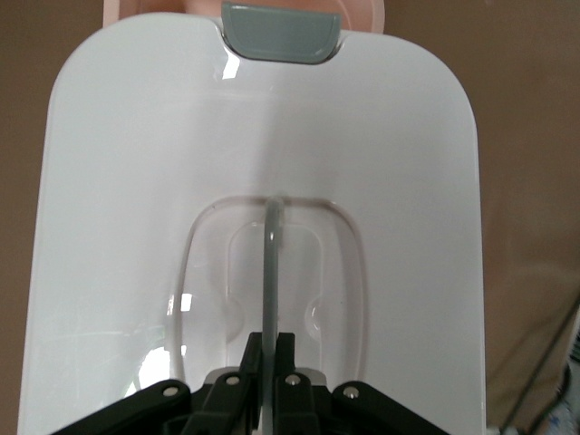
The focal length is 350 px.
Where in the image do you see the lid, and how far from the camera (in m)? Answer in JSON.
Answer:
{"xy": [137, 181], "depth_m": 0.177}

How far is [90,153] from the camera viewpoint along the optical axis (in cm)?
16.6

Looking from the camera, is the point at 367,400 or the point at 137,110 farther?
the point at 137,110

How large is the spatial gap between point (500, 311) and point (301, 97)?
570 mm

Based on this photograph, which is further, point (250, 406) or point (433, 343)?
point (433, 343)

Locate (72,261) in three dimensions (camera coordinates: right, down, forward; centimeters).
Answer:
(-10.3, 1.9, 16.2)

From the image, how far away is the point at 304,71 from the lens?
0.609 ft

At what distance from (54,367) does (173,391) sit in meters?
0.084

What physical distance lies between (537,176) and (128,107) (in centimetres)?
60.5

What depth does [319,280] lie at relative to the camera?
0.638ft

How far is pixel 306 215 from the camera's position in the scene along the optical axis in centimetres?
19.5

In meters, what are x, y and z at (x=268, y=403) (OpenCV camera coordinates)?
(-0.009, 0.068, 0.130)

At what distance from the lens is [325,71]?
0.187 meters

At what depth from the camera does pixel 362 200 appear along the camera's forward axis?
0.193 meters

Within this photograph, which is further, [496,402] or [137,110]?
[496,402]

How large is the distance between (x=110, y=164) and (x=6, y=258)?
366 mm

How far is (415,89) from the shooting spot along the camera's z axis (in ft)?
0.625

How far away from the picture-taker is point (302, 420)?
90 millimetres
